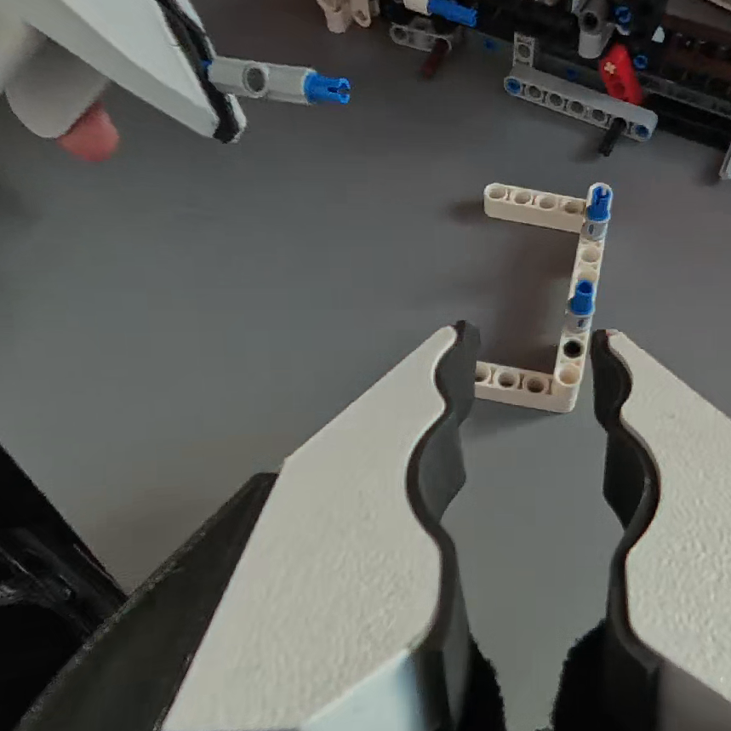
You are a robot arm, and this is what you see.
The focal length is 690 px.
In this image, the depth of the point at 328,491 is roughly nine centimetres.
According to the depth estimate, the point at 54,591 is twenty-four centimetres from the camera.
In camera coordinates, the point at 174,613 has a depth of eight centimetres.
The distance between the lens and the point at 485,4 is twenty-two centimetres.
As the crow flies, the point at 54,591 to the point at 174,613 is eighteen centimetres.
